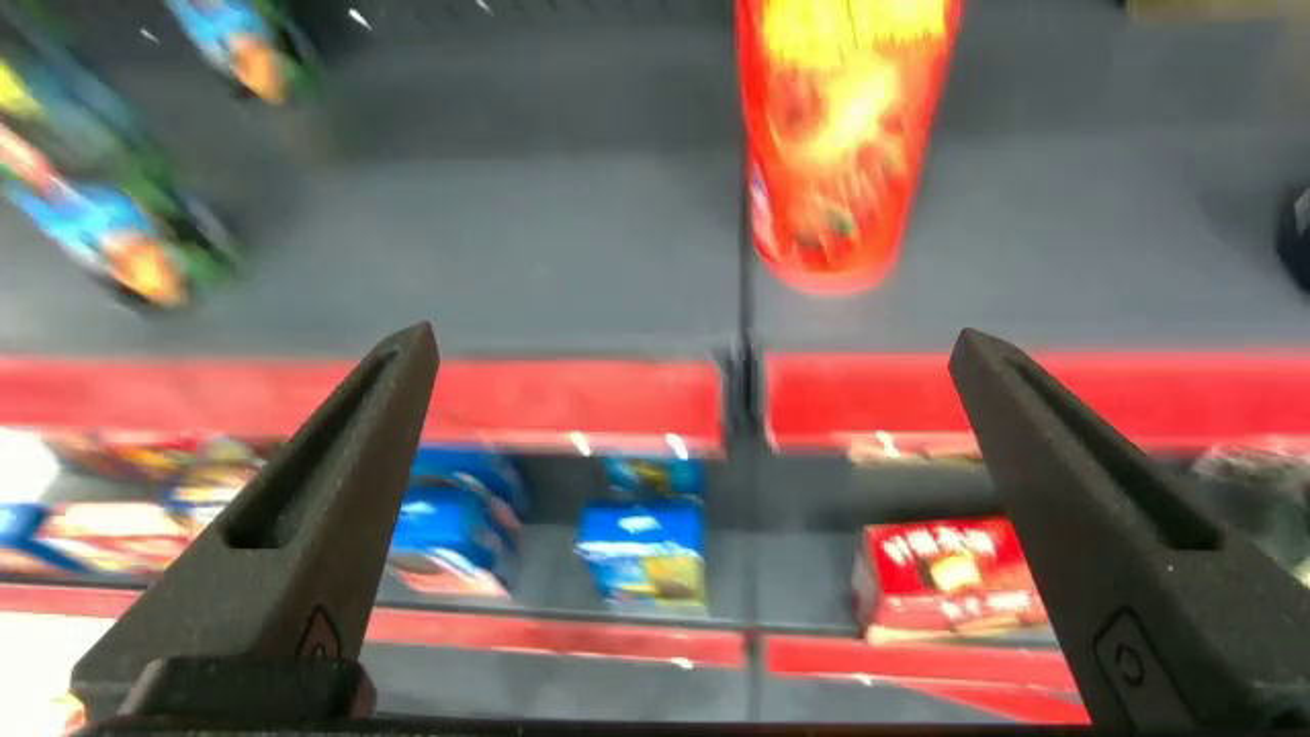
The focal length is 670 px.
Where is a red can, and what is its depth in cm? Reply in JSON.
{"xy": [844, 60], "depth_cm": 23.1}
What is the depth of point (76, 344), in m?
0.344
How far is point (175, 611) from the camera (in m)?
0.068
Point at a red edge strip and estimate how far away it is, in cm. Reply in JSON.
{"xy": [516, 402], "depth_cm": 31.6}
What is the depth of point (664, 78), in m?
0.433
